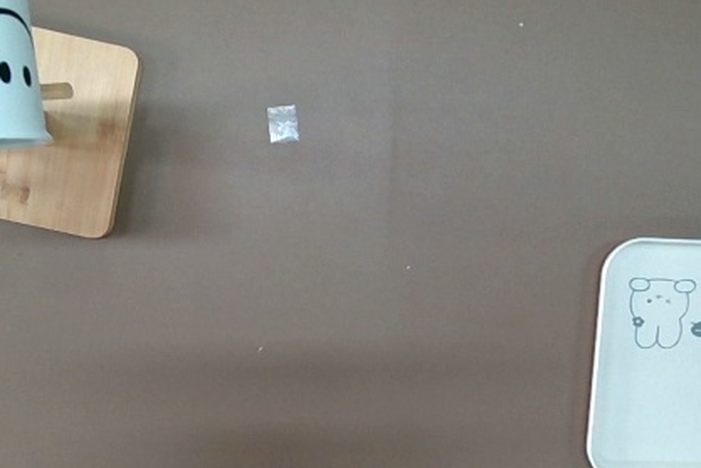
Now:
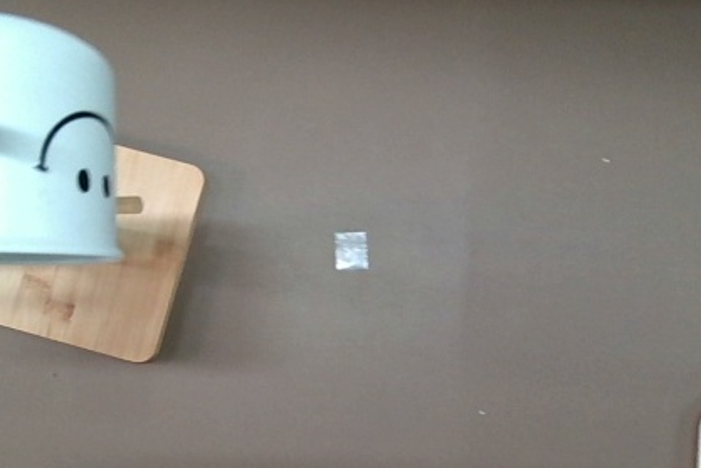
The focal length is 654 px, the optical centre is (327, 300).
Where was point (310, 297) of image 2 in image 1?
[247, 170]
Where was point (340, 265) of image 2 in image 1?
[273, 138]
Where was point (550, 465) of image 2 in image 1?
[469, 311]
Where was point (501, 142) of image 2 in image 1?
[421, 10]
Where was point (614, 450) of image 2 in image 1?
[525, 295]
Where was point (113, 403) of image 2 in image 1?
[76, 276]
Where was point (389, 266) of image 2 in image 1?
[318, 138]
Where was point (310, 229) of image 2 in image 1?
[243, 105]
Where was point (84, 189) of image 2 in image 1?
[7, 80]
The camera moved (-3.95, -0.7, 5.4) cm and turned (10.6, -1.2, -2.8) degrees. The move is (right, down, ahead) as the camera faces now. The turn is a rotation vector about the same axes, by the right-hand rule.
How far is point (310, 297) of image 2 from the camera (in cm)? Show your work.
In image 1: (247, 170)
Lens distortion: small
Corrected for the turn = (247, 170) rotated by (-10.6, 1.2, 2.8) degrees = (266, 289)
Shift in x = 266 - 310 = -44 px
Pixels from centre = 266 - 327 = -61 px
Depth = (focal length × move right - pixels from centre × move ahead) / shift = (654 × (-3.95) - (-61) × 5.4) / (-44) = (-2583.3 - (-329.4)) / (-44) = -2253.9 / (-44) = 51.2 cm
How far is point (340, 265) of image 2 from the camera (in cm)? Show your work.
In image 1: (273, 138)
Lens distortion: small
Corrected for the turn = (273, 138) rotated by (-10.6, 1.2, 2.8) degrees = (293, 260)
Shift in x = 293 - 340 = -47 px
Pixels from centre = 293 - 327 = -34 px
Depth = (focal length × move right - pixels from centre × move ahead) / shift = (654 × (-3.95) - (-34) × 5.4) / (-47) = (-2583.3 - (-183.6)) / (-47) = -2399.7 / (-47) = 51.1 cm
